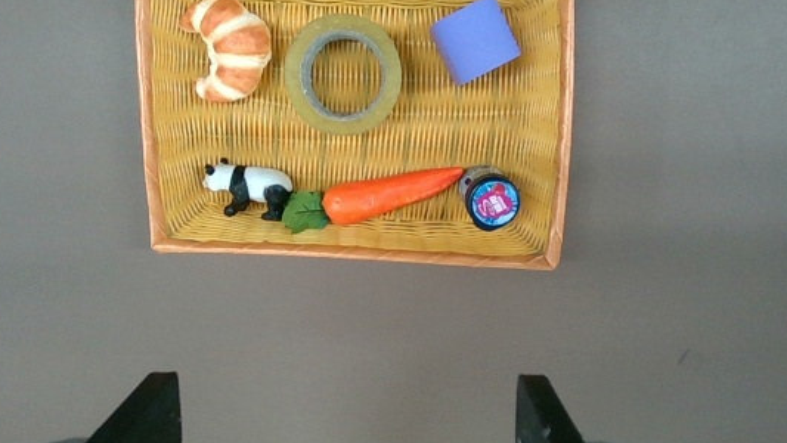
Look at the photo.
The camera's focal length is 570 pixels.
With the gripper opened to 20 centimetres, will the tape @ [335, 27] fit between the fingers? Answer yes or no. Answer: Yes.
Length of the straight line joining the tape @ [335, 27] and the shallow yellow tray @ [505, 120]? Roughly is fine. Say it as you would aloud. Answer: Nineteen centimetres.
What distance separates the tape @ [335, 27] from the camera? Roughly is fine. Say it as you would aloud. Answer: Fifty-three centimetres.
